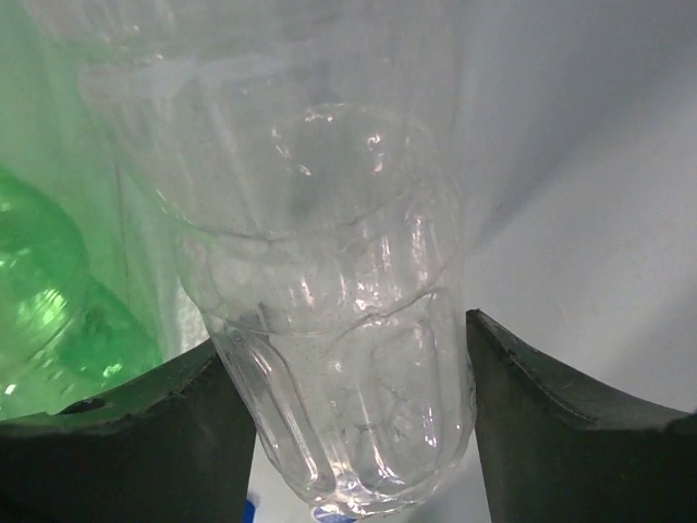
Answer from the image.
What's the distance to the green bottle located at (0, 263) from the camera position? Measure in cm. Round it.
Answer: 11
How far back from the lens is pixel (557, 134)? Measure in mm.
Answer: 136
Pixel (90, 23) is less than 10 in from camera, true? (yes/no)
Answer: Yes
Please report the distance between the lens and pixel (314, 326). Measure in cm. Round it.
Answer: 13
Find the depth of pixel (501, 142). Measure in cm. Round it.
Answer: 14
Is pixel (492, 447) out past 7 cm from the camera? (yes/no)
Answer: Yes
